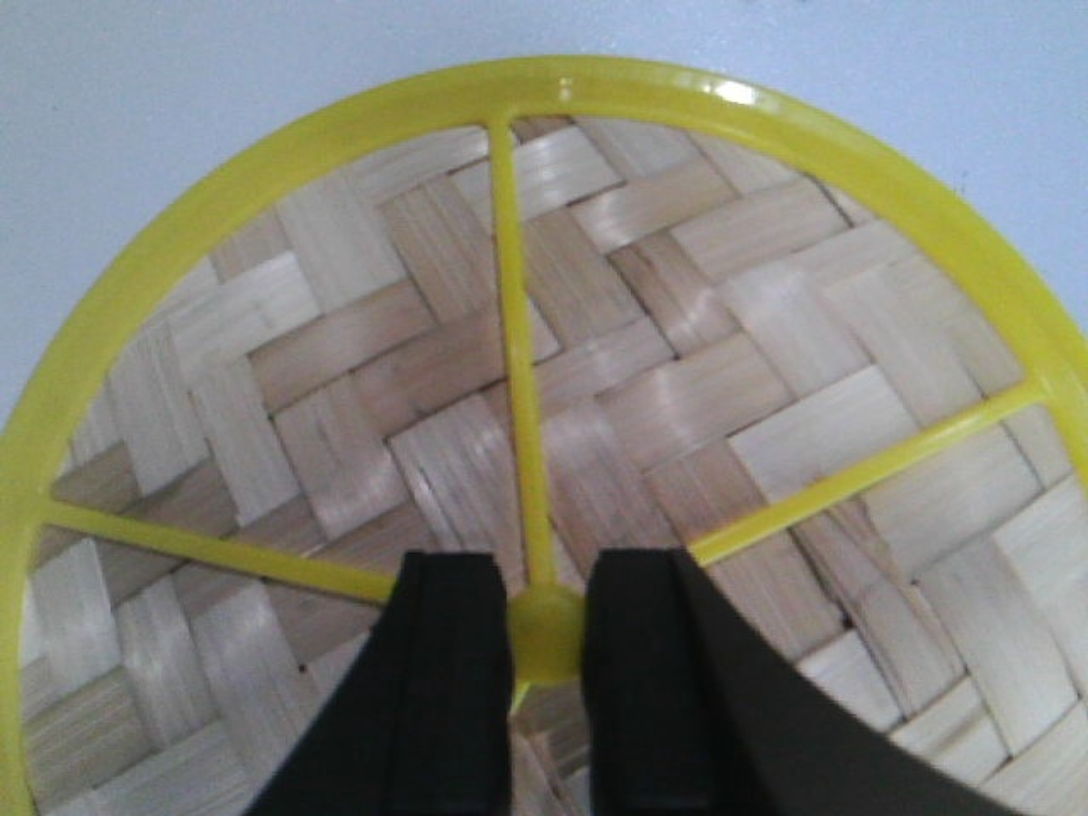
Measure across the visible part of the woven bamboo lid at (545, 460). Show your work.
Physical size ≈ 17.5 cm
Edges: (66, 461), (1069, 459)
Apparent size = √((1069 − 66)² + (461 − 459)²) = 1003 px
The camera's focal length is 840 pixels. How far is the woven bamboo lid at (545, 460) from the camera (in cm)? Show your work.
Distance from the camera = focal length × physical size / apparent size = 840 × 17.5 / 1003 = 14.7 cm
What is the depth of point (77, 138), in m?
0.311
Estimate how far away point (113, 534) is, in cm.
14.2
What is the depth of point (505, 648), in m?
0.098
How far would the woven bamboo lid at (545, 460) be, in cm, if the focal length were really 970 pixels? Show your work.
Distance from the camera = focal length × physical size / apparent size = 970 × 17.5 / 1003 = 16.9 cm
